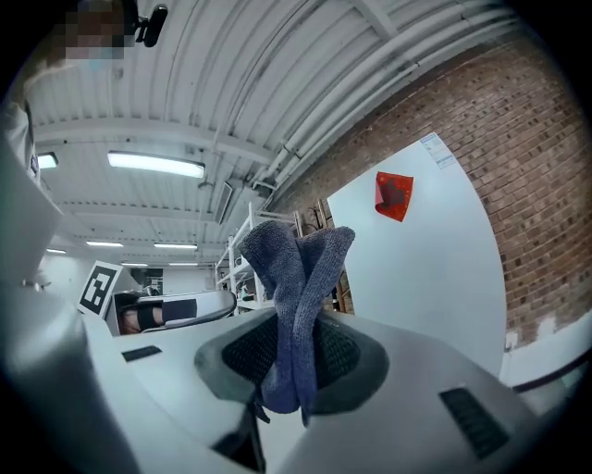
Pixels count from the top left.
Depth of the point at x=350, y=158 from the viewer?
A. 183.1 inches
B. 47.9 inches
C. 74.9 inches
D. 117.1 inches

B

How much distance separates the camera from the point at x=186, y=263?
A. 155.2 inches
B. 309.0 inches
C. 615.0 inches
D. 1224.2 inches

A

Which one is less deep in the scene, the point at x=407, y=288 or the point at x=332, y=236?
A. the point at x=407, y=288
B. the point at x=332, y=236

B

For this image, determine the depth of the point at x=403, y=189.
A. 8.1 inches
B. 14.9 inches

B

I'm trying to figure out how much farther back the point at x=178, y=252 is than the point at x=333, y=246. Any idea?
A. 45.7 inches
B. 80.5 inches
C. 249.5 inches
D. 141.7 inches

D

